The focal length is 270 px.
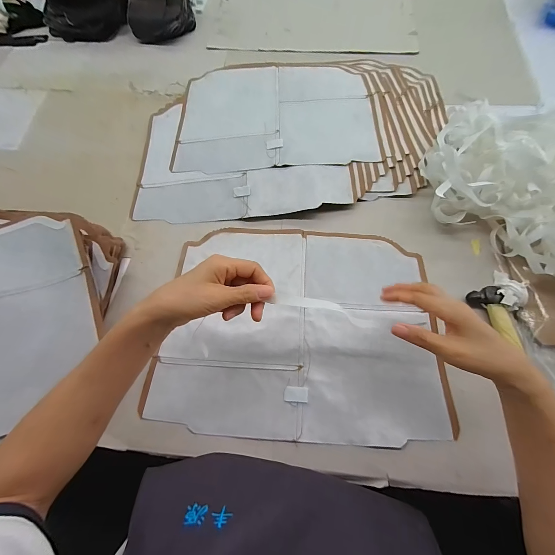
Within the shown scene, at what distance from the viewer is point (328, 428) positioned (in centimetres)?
36.4

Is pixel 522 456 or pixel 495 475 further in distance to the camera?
pixel 495 475

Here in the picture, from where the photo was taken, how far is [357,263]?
45.8 cm

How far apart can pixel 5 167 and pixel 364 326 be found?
0.807 meters

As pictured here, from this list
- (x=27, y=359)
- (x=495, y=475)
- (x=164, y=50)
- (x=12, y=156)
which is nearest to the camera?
(x=495, y=475)

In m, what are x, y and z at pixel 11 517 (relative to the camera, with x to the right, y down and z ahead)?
(-0.206, 0.186, 0.225)

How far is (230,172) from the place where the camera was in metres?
0.521

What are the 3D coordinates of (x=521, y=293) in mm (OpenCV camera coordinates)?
(360, 23, 383)

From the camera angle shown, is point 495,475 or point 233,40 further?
point 233,40

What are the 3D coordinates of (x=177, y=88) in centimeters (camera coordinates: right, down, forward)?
(-24.1, -46.2, 65.3)

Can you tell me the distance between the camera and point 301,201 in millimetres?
486

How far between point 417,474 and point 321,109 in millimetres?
645

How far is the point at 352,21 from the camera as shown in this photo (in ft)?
2.416

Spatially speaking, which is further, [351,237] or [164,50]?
[164,50]

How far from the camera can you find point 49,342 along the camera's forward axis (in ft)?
1.295

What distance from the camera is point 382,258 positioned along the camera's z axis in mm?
459

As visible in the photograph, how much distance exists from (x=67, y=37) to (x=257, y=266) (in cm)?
99.8

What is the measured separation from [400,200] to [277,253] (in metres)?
0.256

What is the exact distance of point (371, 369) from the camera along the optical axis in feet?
1.277

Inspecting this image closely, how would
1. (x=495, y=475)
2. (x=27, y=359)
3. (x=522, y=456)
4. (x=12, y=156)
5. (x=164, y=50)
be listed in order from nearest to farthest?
(x=522, y=456)
(x=495, y=475)
(x=27, y=359)
(x=12, y=156)
(x=164, y=50)

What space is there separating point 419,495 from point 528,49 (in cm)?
119.3

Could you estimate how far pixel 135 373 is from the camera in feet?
0.976

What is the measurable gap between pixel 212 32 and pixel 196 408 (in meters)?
0.945
